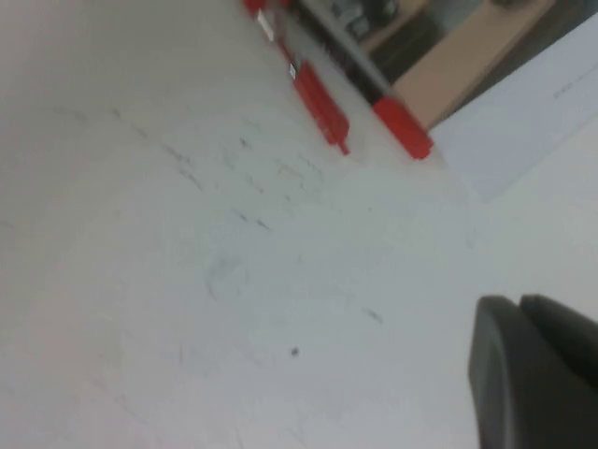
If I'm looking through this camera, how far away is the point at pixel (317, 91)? approximately 31.5cm
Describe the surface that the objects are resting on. A scuffed, off-white flat surface
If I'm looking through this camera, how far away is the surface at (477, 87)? approximately 33.3cm
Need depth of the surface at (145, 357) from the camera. approximately 28.5cm
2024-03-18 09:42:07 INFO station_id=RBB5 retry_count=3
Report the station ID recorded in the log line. The station ID is RBB5.
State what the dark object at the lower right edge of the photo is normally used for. Probably gripping objects, as a gripper finger
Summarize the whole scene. A pale, flat surface marked with dark scuffs and small spots fills most of the view. Near the top are some slim items with red parts, next to a brown and dark object and a plain white rectangular piece. A dark, rounded shape, likely part of the gripper, shows at the lower right edge.
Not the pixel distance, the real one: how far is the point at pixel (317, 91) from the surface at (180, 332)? approximately 15.0cm
